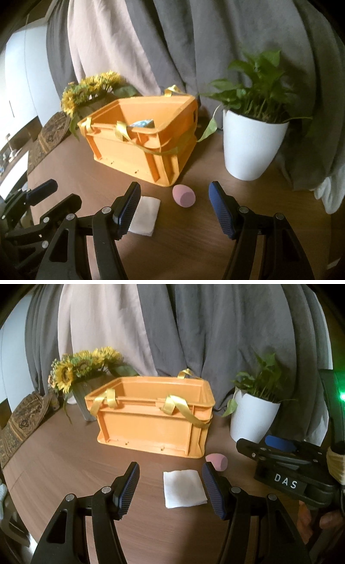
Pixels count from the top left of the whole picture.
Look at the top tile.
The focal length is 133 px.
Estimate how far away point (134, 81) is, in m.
0.445
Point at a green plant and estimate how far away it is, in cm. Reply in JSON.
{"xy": [264, 81], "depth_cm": 13.3}
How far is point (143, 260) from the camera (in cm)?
15.7
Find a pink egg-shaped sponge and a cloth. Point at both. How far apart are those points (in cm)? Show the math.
Pink egg-shaped sponge: at (183, 195), depth ≈ 22.6 cm
Cloth: at (145, 215), depth ≈ 22.5 cm
Gap across the image ≈ 8.4 cm
Depth gap = 22.6 - 22.5 = 0.1 cm
Straight-line distance = √(gap across the image² + depth gap²) = √(8.4² + 0.1²) = 8.4 cm
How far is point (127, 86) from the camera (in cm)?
45.6
